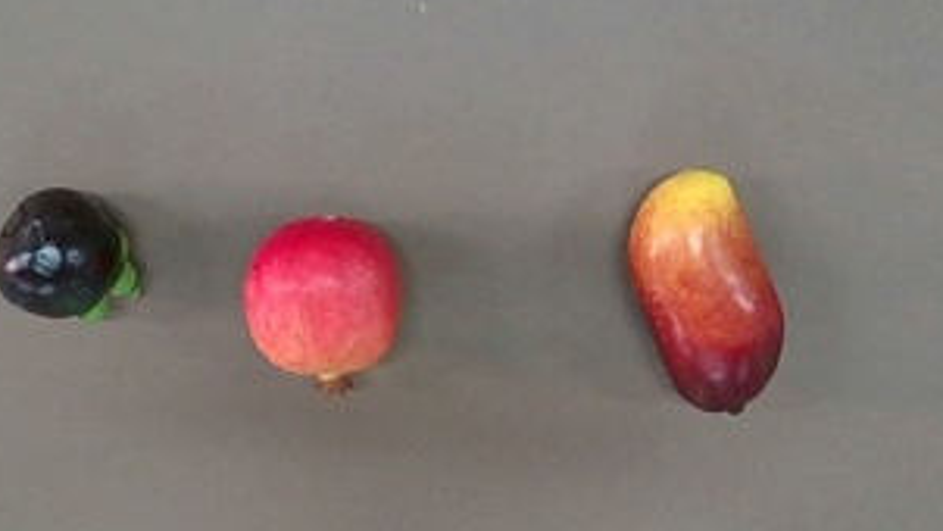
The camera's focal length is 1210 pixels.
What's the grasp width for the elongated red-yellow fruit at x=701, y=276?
59mm
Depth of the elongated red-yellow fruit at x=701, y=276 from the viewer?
569mm
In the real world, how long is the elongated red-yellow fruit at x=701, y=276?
113mm
